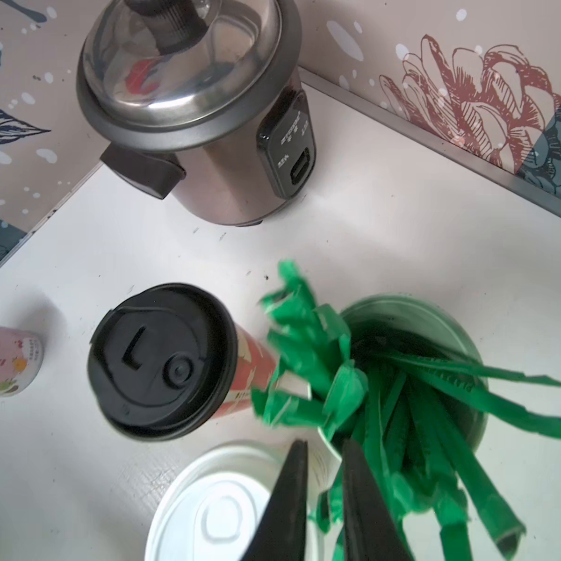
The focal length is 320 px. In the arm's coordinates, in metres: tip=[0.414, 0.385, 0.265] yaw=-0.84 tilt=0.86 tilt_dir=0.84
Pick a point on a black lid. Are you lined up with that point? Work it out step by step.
Black lid: at (162, 343)
Going straight down, the gripper lands at: (355, 428)
Offset right in the image ≈ -0.104 m
Offset up in the image ≈ 0.046 m
Image right, in the arm's axes = (cos(yaw), sin(yaw)) = (cos(-0.84), sin(-0.84)) = (0.667, -0.745)
Image up, in the arm's axes = (-sin(yaw), cos(yaw)) = (0.745, 0.667)
Move = offset right × image right + offset up × image up = -0.104 × (0.667, -0.745) + 0.046 × (0.745, 0.667) = (-0.035, 0.108) m
New position = tip + move = (0.414, 0.385) + (-0.035, 0.108) = (0.379, 0.493) m
Distance to move = √((-0.035)² + 0.108²) = 0.114 m
Lined up (within 0.02 m)? 0.114 ≥ 0.02, so no
